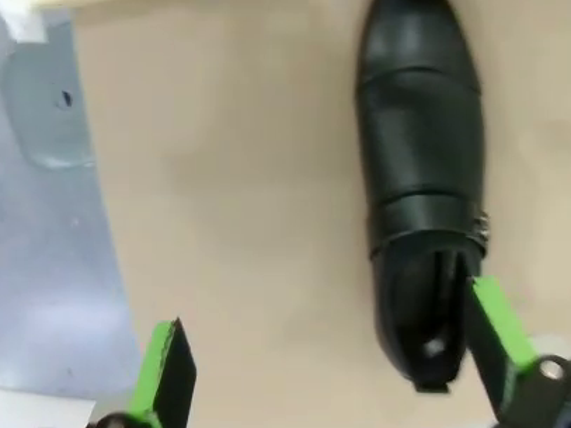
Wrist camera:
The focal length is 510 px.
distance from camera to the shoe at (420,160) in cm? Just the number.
29.4
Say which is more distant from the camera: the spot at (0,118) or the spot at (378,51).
spot at (0,118)
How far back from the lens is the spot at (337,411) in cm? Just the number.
45.9
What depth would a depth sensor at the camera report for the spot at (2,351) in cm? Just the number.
169.3
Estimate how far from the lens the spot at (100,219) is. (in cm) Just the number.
141.4
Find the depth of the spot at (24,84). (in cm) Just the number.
85.4
